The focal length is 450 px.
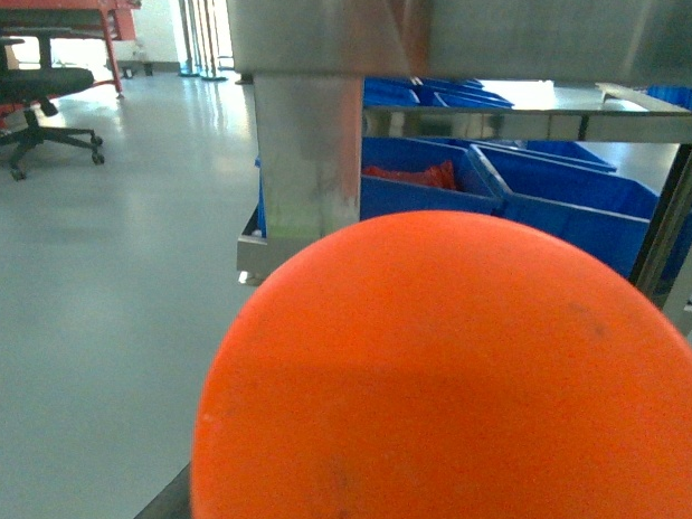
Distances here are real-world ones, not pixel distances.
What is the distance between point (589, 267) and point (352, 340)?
42 mm

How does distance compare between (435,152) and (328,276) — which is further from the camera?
(435,152)

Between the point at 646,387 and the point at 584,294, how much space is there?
16 millimetres

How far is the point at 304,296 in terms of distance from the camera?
7.3 cm

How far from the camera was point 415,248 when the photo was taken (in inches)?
3.03

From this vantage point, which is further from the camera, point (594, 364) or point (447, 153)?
point (447, 153)

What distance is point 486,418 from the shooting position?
0.060 m

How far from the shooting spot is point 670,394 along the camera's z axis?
2.42 inches

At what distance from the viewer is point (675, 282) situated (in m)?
0.773

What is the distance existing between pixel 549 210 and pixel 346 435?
3.015 ft

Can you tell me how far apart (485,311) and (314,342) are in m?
0.026

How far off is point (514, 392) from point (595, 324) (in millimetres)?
17

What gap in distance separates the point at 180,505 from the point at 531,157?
4.118ft

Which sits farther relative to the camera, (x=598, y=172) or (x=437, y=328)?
(x=598, y=172)

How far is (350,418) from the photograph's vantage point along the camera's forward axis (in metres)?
0.062

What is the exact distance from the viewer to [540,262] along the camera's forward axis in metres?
0.074

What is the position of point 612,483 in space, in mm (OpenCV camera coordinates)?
(34, 29, 56)

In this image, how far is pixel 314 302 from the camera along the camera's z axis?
0.072 m

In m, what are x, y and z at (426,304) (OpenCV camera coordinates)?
(0.012, 0.007, 0.069)

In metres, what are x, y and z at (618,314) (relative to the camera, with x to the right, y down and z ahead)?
(0.042, 0.008, 0.068)

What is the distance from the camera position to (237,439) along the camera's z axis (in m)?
0.063
